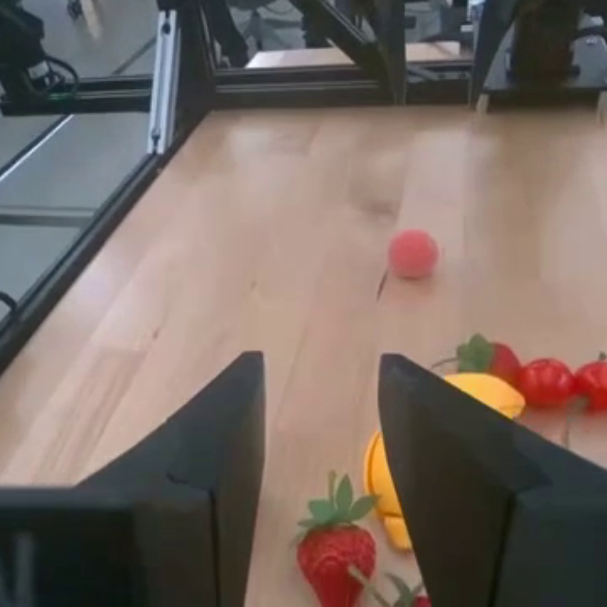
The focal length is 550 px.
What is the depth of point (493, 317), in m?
0.336
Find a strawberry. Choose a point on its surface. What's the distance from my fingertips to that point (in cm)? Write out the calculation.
Where the fingertips would meet: at (320, 395), depth: about 10.9 cm
Strawberry: at (334, 550), depth: about 21.6 cm
Ahead = object depth - fingertip depth = 21.6 - 10.9 = 10.7 cm
Right of the fingertips: about 1.6 cm
Down from the fingertips: about 8.0 cm
Straight-line distance = sqrt(ahead^2 + right^2 + down^2) = sqrt(10.7^2 + 1.6^2 + 8.0^2) = 13.5 cm
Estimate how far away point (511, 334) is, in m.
0.325
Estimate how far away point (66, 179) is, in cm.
242.9
